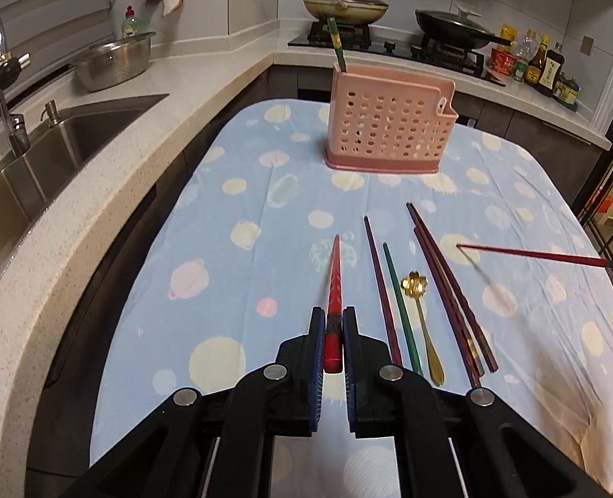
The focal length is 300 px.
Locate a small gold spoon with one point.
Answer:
(432, 362)

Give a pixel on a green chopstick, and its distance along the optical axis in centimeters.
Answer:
(402, 306), 27.1 centimeters

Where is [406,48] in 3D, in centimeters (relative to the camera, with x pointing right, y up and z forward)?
(35.7, 74.8, 86.5)

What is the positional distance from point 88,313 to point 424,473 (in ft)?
1.08

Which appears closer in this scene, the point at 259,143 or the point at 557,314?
the point at 557,314

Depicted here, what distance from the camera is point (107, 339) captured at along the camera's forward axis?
0.27 metres

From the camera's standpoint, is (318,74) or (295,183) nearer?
(295,183)

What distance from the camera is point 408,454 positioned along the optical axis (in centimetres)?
4.9

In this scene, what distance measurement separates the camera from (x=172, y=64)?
0.66 meters

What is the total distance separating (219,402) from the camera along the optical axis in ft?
0.24

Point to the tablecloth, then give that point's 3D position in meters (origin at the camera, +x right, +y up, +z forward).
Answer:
[247,196], at (-0.076, 0.066, 0.366)

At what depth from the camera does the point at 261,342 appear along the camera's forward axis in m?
0.25

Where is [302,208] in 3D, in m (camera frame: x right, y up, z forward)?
(-0.005, 0.049, 0.356)

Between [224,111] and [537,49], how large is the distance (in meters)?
1.40

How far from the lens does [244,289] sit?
0.28 meters

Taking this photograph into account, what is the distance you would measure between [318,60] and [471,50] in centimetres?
62.4

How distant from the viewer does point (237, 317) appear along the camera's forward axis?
262 millimetres

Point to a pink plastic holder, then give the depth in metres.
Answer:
(388,124), 0.359 metres

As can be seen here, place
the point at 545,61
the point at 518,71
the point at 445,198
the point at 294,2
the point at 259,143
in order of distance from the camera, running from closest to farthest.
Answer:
the point at 445,198, the point at 259,143, the point at 545,61, the point at 518,71, the point at 294,2

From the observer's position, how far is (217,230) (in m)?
0.33

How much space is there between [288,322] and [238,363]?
0.06 meters

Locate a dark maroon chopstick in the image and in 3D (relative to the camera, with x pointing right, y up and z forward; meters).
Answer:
[382,289], at (0.074, -0.041, 0.284)
